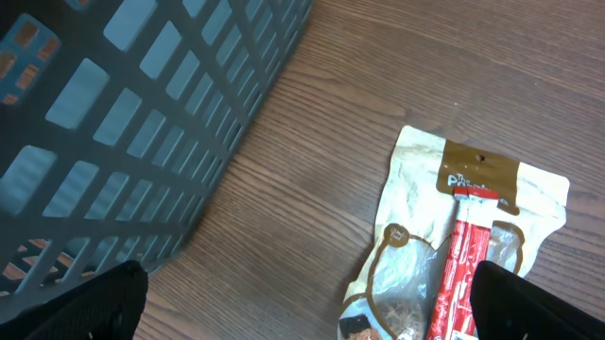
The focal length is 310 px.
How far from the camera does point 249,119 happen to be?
28.5cm

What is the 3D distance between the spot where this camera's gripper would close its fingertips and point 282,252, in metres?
0.21

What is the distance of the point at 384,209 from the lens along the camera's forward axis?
0.29 metres

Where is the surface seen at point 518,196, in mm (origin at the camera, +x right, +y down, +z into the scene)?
(191, 23, 270)

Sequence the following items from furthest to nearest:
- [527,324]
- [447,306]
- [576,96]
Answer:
1. [576,96]
2. [447,306]
3. [527,324]

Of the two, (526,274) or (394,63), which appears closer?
(526,274)

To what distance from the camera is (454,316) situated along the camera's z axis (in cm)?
23.3

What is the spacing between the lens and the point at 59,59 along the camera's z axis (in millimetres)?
98

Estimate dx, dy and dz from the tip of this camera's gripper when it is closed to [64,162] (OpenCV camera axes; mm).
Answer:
(-91, -37, 21)

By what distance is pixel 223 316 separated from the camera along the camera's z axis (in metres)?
0.29

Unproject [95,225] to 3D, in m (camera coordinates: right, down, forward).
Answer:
(-0.102, 0.026, 0.149)

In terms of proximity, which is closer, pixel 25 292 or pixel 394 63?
pixel 25 292

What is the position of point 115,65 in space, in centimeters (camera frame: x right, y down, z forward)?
(-7.3, -4.1, 11.8)

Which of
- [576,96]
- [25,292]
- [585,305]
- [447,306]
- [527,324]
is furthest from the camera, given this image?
[576,96]

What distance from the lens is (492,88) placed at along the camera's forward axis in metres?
0.31

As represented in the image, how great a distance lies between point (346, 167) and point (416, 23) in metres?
0.18

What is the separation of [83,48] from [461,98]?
1.037 feet

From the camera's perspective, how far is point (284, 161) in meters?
0.32

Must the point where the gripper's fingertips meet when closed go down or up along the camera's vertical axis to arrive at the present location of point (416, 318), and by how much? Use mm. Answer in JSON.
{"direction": "down", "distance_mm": 85}

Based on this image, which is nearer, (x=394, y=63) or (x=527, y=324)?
(x=527, y=324)

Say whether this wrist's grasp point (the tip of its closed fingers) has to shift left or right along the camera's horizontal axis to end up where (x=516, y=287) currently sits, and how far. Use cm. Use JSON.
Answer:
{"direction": "right", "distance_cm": 5.2}

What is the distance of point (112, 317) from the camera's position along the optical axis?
0.261 ft

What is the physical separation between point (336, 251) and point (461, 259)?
0.351 feet

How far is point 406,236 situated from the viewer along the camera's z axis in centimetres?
27.8

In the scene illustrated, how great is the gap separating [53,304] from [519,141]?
354mm

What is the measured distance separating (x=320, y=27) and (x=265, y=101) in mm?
107

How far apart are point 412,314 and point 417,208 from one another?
3.56 inches
